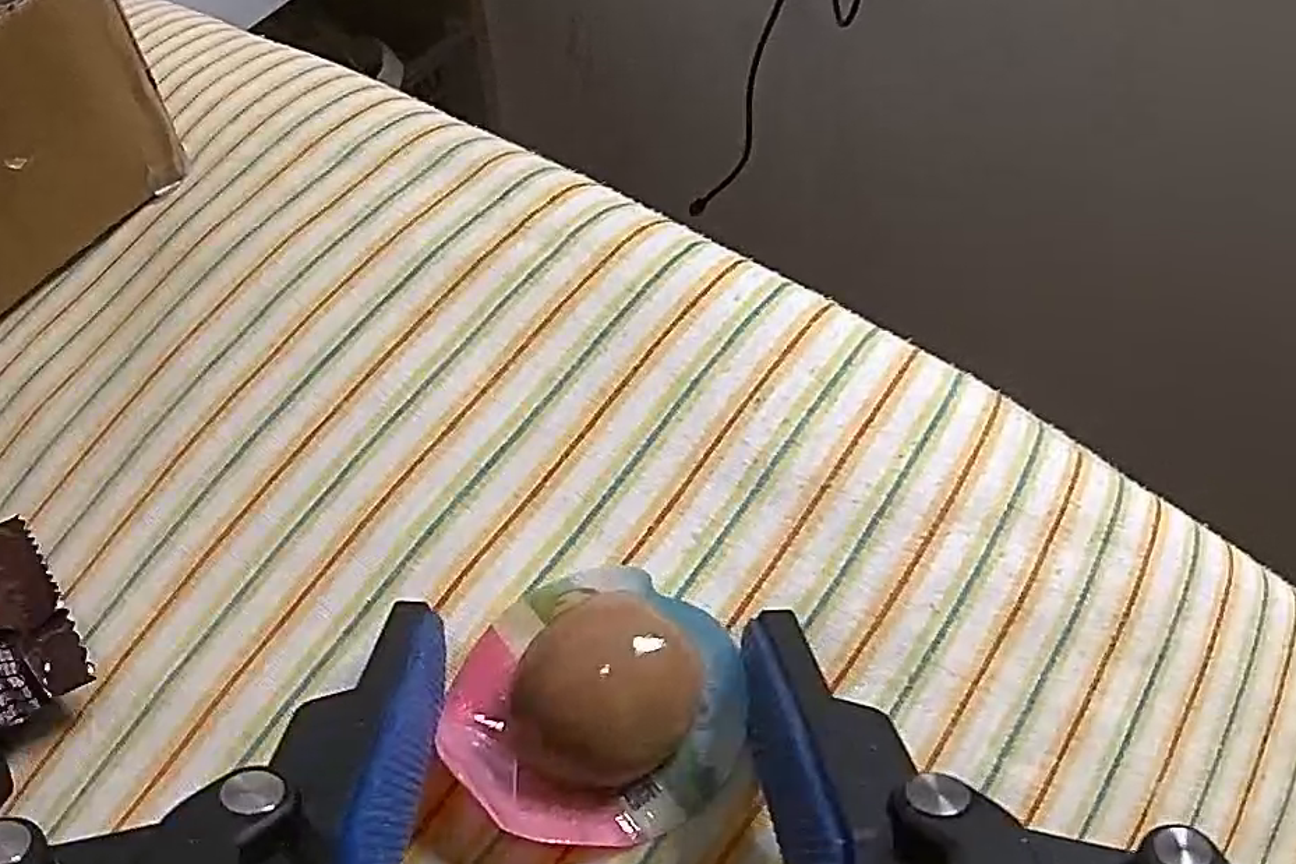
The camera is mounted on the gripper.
Query: What does the egg at (604, 699) measure across, in cm?
Result: 2.4 cm
Query: Need depth of the cardboard box at (7, 158) from the camera. Answer in cm.
Result: 14.0 cm
Query: Between the egg at (604, 699) and the striped cloth at (387, 359), which is at greater depth?
Result: the striped cloth
